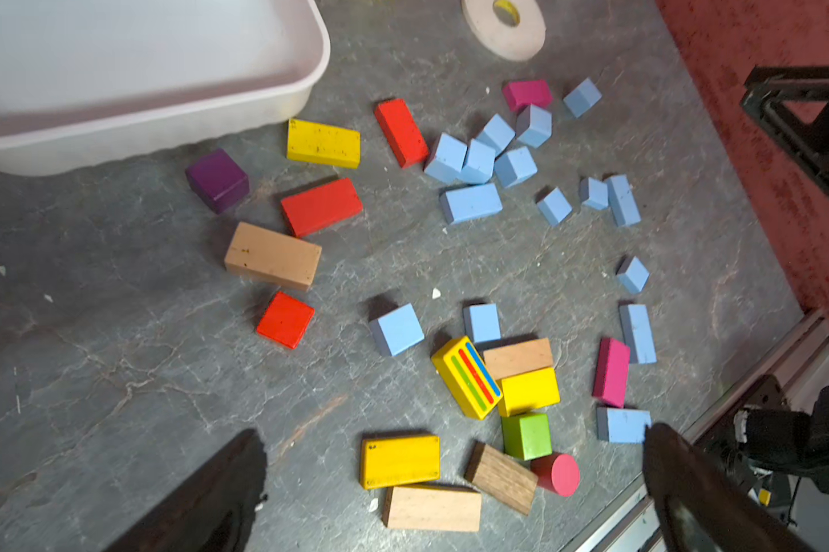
Relative to where the gripper currently aims, the white tub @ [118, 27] lies 262mm left and 83mm up.
Of the two candidates, the wooden block @ [266, 255] and the red block @ [392, 112], the one nearest the TCP is the wooden block.
Counting only the direction the gripper points, the white tub is ahead of the jaw tips by 272mm.
